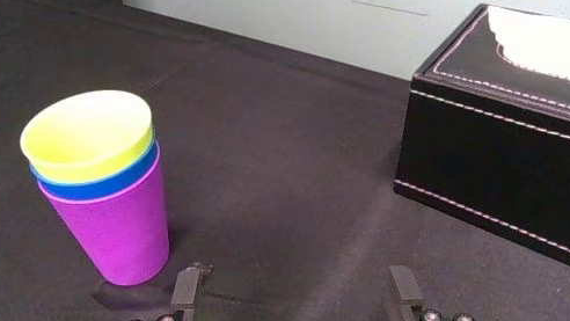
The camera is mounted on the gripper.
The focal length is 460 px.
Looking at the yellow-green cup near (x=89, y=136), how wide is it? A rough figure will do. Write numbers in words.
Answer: Fifty-nine millimetres.
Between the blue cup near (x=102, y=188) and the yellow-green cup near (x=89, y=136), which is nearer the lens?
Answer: The blue cup.
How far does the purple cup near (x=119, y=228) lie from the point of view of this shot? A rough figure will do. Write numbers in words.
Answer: Two hundred thirty-three millimetres.
